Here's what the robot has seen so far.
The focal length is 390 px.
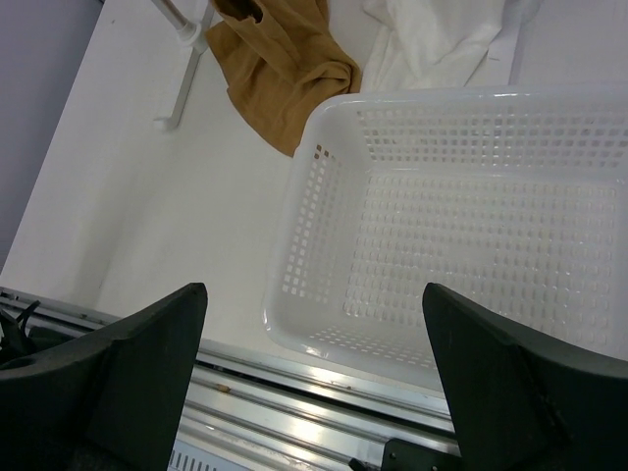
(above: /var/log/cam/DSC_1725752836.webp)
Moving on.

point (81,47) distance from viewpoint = 86 cm
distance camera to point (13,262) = 73 cm
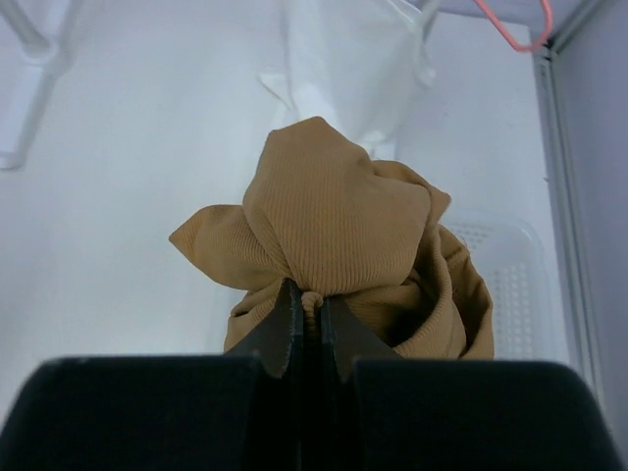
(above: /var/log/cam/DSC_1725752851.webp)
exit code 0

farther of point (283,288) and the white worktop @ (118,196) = the white worktop @ (118,196)
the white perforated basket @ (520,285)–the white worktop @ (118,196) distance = 51 cm
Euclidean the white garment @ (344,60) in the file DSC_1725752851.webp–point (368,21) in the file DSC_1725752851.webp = 7 cm
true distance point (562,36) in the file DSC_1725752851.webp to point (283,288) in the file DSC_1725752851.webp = 81 cm
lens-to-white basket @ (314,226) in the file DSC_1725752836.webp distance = 42 cm
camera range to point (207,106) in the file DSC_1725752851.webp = 56 cm
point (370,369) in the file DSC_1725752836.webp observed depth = 31 cm
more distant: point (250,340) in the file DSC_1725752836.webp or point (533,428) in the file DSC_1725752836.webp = point (250,340) in the file DSC_1725752836.webp
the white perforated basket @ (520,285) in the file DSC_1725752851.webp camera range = 44 cm
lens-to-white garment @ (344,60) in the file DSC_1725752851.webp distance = 47 cm
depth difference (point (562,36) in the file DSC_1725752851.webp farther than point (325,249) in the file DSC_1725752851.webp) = 54 cm
